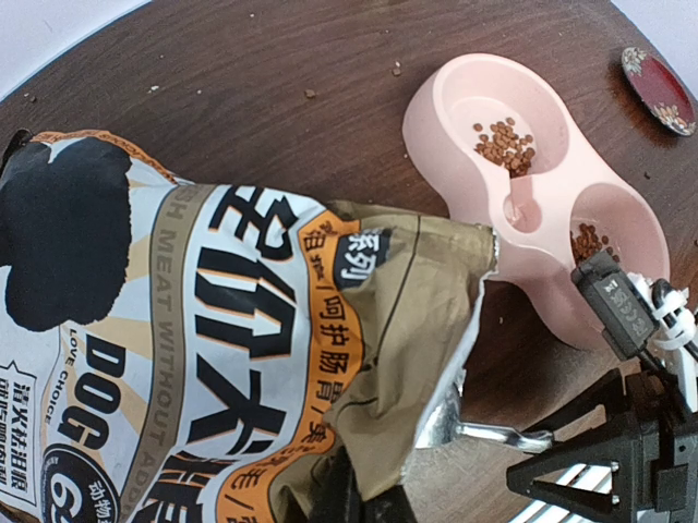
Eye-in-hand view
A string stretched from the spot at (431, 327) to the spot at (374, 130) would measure 25 centimetres.
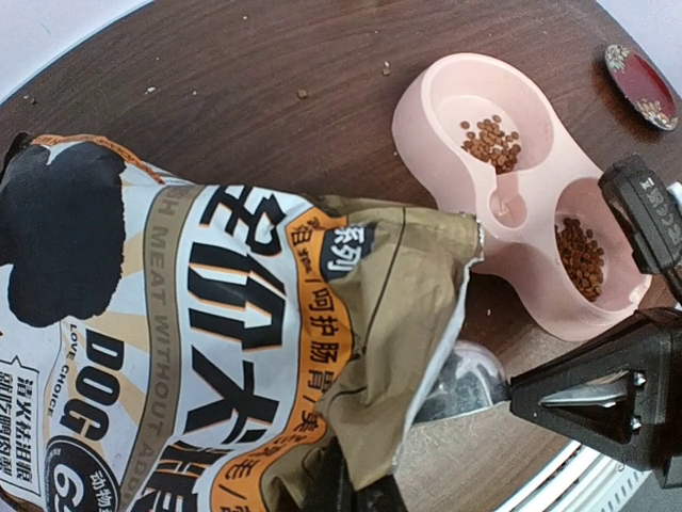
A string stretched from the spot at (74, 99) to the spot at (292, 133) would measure 28 centimetres.
